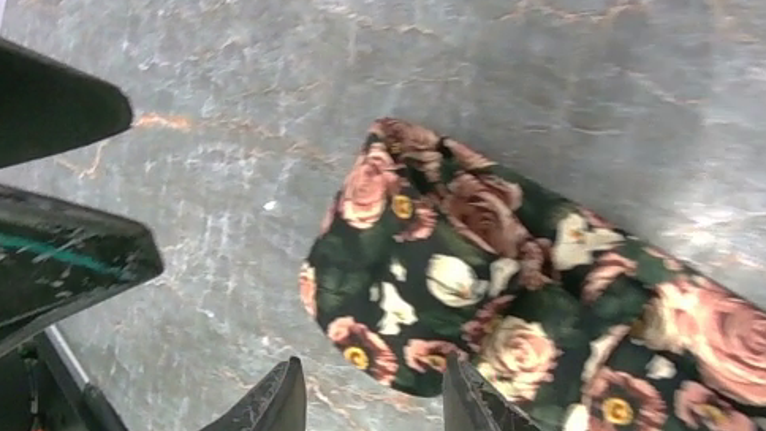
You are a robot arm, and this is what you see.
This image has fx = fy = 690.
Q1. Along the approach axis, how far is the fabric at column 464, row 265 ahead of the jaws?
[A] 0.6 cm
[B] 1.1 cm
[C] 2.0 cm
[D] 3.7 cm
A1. D

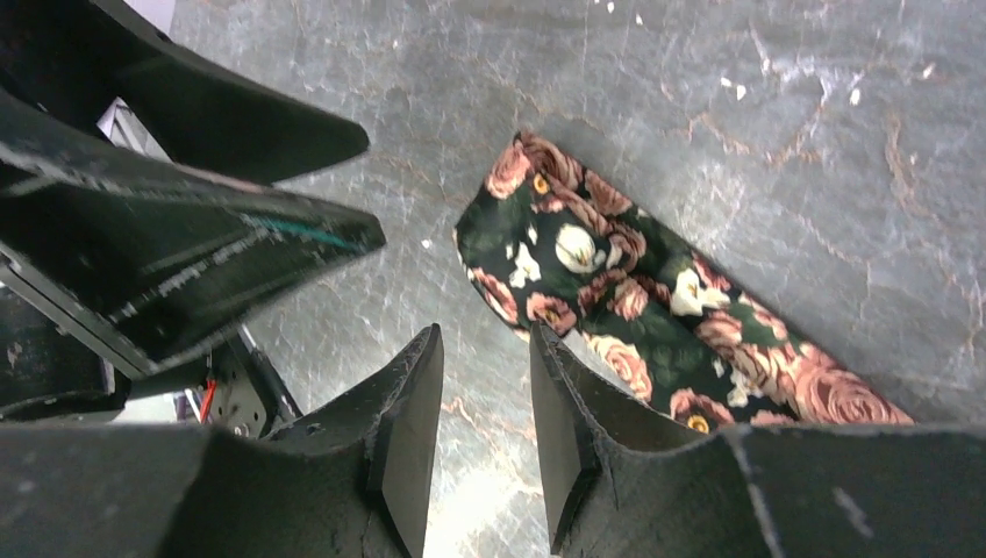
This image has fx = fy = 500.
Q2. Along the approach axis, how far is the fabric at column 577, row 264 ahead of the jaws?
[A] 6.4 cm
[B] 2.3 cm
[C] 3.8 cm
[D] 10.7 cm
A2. B

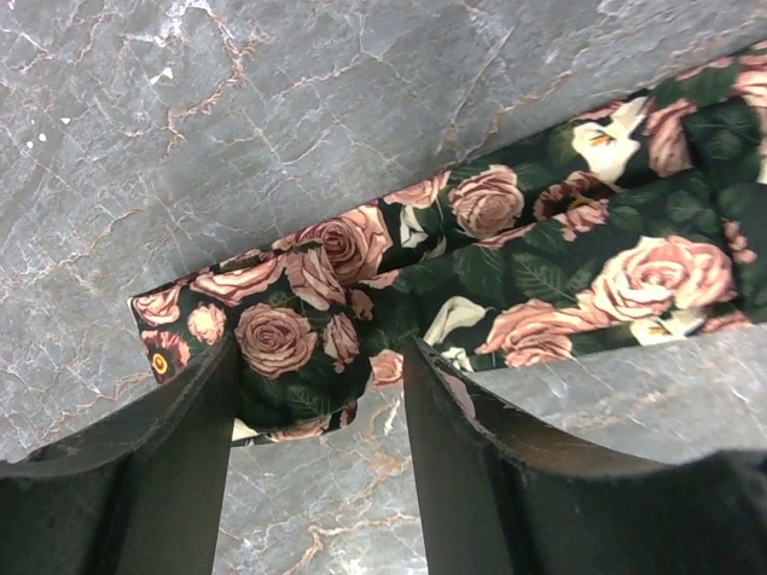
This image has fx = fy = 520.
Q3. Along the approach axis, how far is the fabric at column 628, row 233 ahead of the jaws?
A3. 0.9 cm.

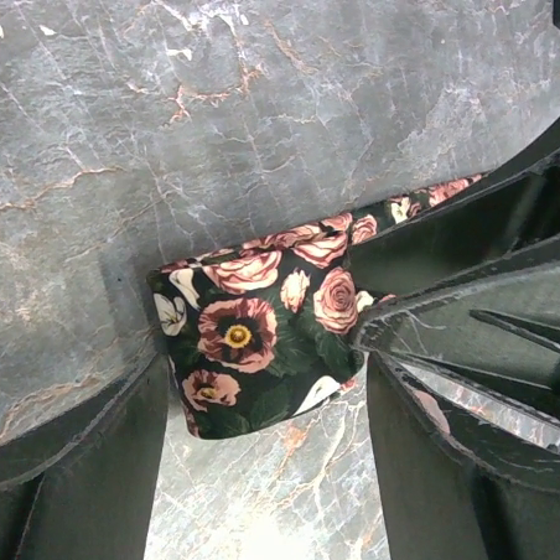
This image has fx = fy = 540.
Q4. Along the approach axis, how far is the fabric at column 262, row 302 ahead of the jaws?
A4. 1.5 cm.

